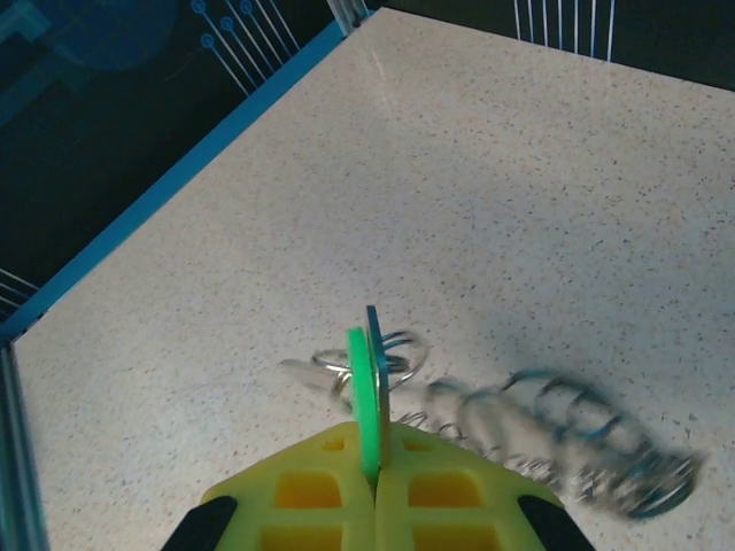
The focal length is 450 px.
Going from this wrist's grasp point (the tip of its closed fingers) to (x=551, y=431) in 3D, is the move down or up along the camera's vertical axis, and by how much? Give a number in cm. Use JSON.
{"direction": "down", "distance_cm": 6.6}

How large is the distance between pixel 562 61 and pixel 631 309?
0.29 meters

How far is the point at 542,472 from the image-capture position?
28.9 cm

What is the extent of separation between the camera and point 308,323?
423mm

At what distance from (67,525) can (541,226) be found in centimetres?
50.7

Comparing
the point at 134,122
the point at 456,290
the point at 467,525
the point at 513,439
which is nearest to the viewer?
the point at 467,525

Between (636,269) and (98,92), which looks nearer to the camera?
(636,269)

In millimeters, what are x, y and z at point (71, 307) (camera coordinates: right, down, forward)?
(-392, 36, 587)

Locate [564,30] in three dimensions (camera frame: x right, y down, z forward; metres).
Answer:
(0.199, -0.255, 0.454)

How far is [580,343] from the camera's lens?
1.048 ft

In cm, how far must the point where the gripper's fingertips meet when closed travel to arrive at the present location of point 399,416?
26.2

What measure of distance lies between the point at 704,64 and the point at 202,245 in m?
0.53

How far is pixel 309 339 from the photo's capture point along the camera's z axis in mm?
413

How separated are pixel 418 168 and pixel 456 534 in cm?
43.8

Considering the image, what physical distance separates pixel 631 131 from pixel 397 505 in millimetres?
431

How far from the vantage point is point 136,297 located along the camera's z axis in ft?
1.78

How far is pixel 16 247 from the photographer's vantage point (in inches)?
24.23

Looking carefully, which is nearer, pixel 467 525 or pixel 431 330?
pixel 467 525

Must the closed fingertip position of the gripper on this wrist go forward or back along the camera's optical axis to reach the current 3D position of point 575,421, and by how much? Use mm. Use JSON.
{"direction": "forward", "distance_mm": 203}

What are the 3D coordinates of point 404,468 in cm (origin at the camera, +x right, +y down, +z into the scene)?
(0.6, 3.0, 7.0)

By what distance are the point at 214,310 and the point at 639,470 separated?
0.40 metres

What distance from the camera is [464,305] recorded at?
1.213 feet

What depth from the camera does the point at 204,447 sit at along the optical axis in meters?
0.40

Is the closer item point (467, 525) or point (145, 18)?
point (467, 525)

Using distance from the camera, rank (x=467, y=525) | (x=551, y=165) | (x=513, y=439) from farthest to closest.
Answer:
1. (x=551, y=165)
2. (x=513, y=439)
3. (x=467, y=525)

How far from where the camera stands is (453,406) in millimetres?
332

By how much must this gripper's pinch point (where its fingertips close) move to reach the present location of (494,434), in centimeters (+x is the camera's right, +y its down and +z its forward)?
(8.6, 7.3, 21.9)
